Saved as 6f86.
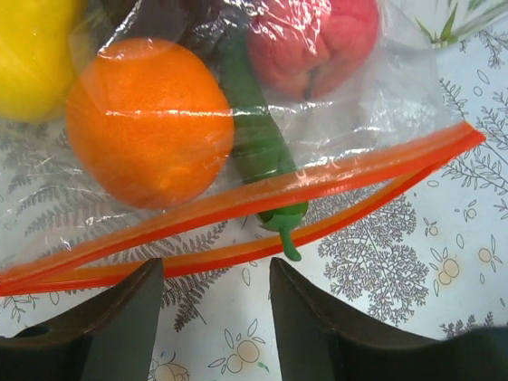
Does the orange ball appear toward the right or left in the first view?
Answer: Left.
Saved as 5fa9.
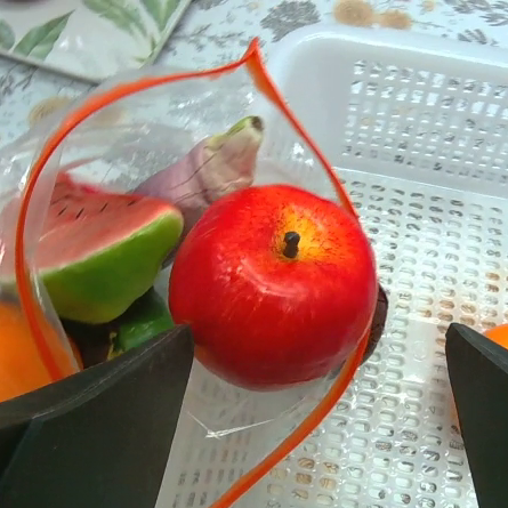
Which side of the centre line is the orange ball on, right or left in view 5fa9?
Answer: Left.
